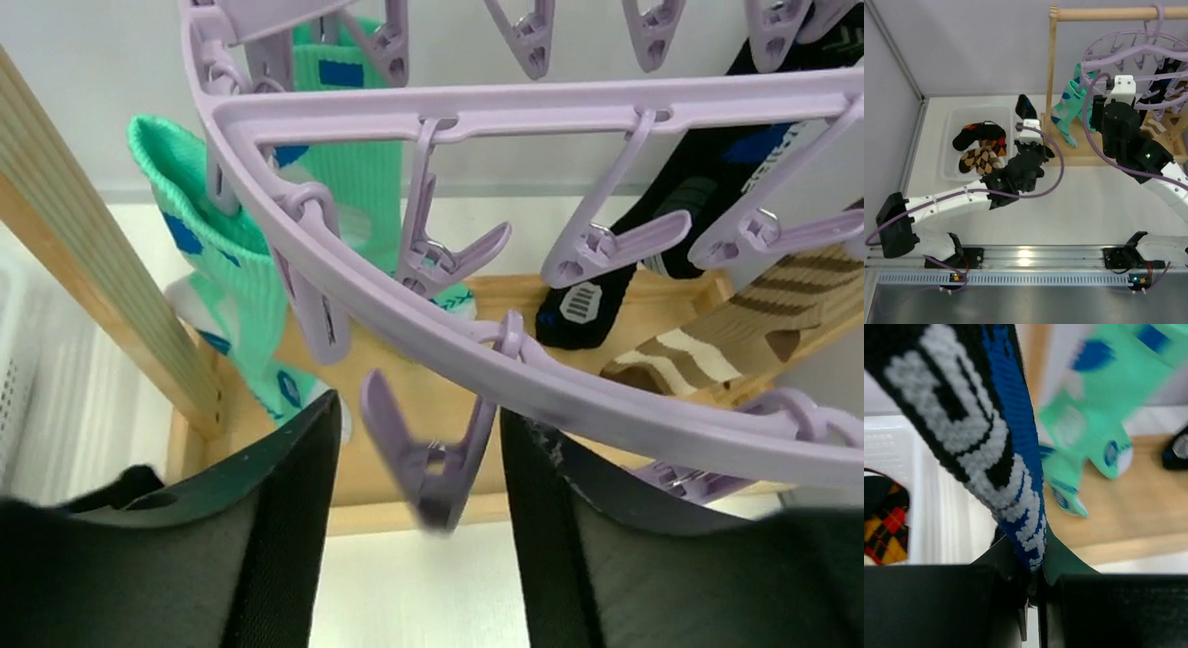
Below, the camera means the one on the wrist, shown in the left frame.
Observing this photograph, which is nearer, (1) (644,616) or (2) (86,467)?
(1) (644,616)

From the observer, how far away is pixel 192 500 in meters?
0.08

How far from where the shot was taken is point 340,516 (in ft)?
1.40

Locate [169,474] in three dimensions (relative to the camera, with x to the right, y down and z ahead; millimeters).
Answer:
(-215, 120, 430)

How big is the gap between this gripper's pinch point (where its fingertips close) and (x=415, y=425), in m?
0.38

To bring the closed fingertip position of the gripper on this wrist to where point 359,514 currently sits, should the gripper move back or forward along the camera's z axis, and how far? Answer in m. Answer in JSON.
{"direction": "forward", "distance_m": 0.280}

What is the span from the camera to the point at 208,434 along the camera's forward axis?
476mm

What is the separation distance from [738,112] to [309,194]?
122 mm

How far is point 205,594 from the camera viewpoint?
6.5 centimetres

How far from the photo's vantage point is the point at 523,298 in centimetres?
57.4

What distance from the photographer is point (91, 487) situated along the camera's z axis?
467 mm

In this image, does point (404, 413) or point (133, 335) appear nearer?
point (133, 335)

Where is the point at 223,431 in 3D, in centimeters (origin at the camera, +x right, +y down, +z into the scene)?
(-19.5, 9.6, 49.2)

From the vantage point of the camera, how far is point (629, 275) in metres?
0.55

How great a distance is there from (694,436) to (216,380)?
454 mm

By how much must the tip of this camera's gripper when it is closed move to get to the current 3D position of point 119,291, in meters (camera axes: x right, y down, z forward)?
(-0.170, -0.041, 0.142)

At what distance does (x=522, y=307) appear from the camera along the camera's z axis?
58.6cm

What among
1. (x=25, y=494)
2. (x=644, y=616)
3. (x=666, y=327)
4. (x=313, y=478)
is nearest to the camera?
(x=644, y=616)

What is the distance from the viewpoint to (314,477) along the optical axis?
4.91 inches

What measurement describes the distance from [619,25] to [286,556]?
0.60m

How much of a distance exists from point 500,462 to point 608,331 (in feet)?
0.60

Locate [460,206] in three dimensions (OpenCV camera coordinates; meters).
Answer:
(0.037, -0.152, 0.665)

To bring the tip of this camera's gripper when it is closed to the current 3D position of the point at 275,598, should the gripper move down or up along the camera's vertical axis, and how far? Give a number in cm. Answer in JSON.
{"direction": "down", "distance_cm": 2.8}

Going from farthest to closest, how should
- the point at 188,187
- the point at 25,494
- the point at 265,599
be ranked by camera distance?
the point at 25,494, the point at 188,187, the point at 265,599

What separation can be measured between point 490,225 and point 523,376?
0.57 m

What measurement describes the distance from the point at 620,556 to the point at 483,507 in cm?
39.5

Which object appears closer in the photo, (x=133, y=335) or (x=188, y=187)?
(x=188, y=187)
